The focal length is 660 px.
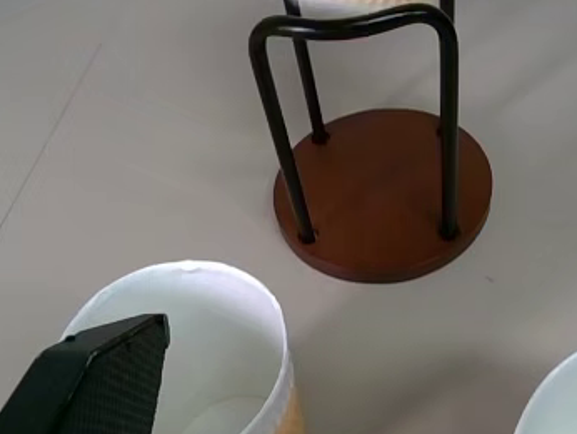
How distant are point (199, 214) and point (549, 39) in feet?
0.71

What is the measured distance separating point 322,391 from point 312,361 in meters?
0.01

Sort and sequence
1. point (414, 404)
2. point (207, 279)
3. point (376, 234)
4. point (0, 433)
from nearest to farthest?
1. point (0, 433)
2. point (207, 279)
3. point (414, 404)
4. point (376, 234)

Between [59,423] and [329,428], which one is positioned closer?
[59,423]

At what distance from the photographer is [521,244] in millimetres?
293

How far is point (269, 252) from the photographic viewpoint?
318 millimetres

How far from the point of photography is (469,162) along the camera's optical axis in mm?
316

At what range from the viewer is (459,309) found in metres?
0.28

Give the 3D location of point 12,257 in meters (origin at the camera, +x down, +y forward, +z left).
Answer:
(0.022, 0.348, 0.144)

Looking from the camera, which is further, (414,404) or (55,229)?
(55,229)

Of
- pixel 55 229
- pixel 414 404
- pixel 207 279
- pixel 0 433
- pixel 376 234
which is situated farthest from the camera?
pixel 55 229

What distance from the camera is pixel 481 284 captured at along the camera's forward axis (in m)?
0.28

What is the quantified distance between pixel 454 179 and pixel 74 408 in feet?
0.73

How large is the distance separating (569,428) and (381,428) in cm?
8.7

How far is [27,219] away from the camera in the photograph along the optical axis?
0.36 metres

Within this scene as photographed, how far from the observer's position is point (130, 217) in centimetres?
34.9

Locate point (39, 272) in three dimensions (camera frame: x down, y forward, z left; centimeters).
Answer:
(2.9, 33.8, 12.6)

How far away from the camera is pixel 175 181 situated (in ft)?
1.18

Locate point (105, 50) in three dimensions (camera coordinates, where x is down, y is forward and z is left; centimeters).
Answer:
(-10.7, 44.6, 11.9)

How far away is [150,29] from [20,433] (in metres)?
0.42

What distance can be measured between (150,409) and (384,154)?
252 millimetres

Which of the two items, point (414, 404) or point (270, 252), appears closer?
point (414, 404)

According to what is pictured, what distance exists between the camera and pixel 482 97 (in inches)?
13.91
